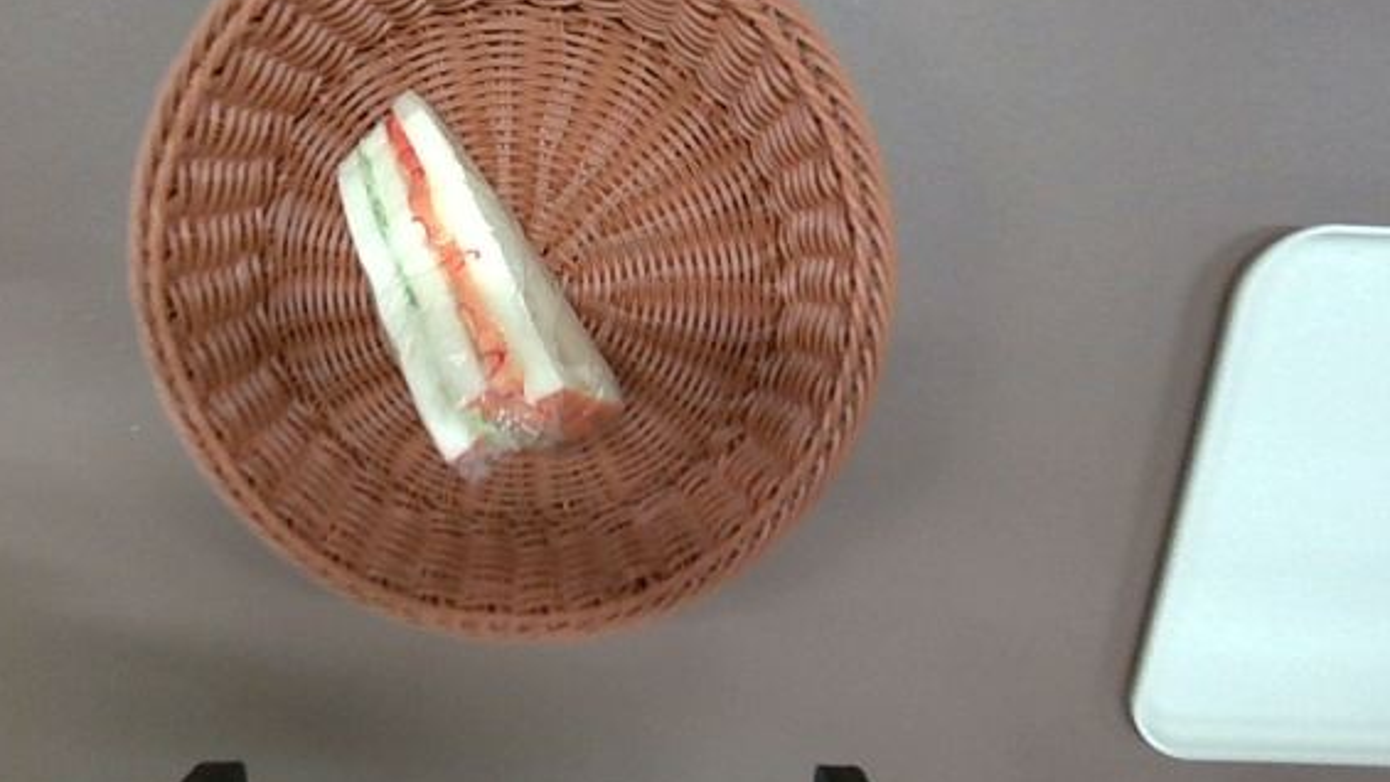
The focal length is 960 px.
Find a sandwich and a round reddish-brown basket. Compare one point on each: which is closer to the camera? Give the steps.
Sandwich: at (466, 288), depth: about 32.0 cm
Round reddish-brown basket: at (754, 434), depth: about 41.1 cm
Compare the depths: 32.0 < 41.1
Closer: sandwich
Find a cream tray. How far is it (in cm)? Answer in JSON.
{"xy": [1292, 510], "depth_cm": 44.9}
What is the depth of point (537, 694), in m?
0.486
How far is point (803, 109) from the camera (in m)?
0.345
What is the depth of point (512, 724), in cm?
49.2
